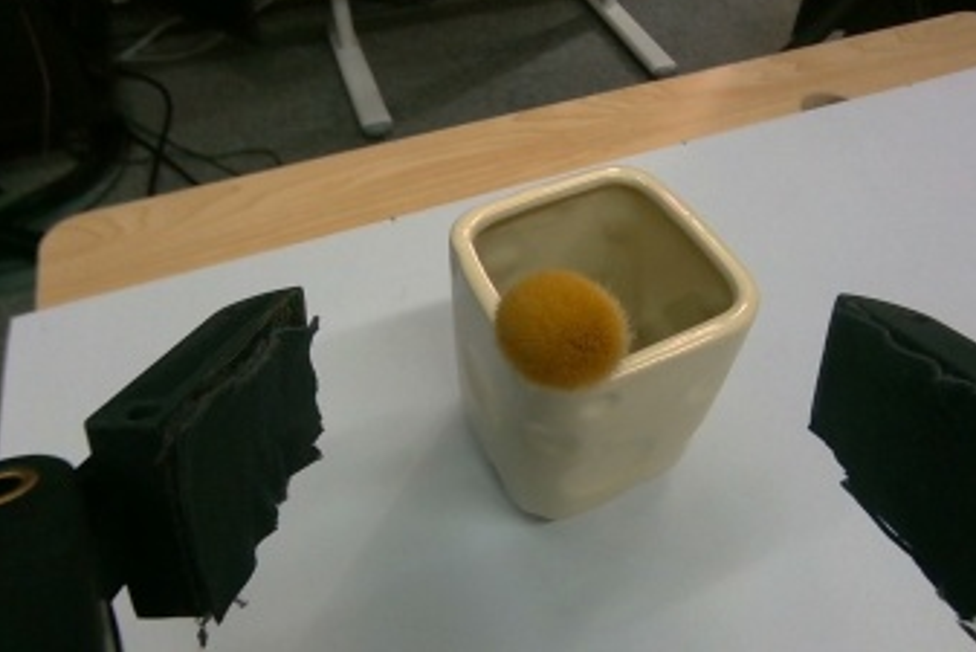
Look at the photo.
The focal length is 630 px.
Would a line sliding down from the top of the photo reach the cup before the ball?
No.
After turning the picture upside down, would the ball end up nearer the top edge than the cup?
No.
